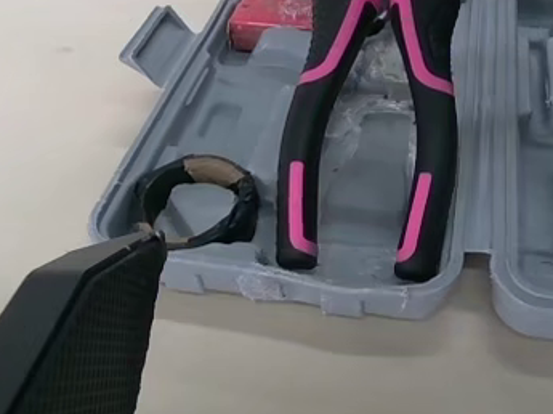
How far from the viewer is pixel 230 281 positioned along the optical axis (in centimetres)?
20.1

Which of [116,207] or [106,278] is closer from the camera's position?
[106,278]

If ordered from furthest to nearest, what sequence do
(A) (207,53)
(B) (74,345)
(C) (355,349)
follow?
1. (A) (207,53)
2. (C) (355,349)
3. (B) (74,345)

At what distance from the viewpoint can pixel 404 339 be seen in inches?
7.74

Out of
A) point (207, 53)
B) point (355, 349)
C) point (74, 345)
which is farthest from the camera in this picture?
point (207, 53)

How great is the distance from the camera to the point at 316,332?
7.94 inches

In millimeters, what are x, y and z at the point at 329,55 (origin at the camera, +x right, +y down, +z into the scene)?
(18, -52, 213)

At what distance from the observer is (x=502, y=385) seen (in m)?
0.182

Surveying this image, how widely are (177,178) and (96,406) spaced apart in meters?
0.156

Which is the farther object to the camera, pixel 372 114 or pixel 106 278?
pixel 372 114

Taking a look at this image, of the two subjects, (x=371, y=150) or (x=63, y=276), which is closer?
(x=63, y=276)

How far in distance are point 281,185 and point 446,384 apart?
0.263ft

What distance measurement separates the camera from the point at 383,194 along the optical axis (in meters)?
0.222

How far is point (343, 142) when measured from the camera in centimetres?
23.8

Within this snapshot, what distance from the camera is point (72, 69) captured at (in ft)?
1.030

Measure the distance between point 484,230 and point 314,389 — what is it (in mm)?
72

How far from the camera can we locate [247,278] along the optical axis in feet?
0.642

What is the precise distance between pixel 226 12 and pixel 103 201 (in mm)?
120

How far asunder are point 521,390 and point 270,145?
0.384 feet

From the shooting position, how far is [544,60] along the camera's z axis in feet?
0.844

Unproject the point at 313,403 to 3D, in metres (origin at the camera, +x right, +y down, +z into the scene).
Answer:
(0.011, 0.057, 0.184)

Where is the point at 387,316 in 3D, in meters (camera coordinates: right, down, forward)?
(0.036, 0.036, 0.203)

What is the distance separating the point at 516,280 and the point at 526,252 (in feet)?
0.082
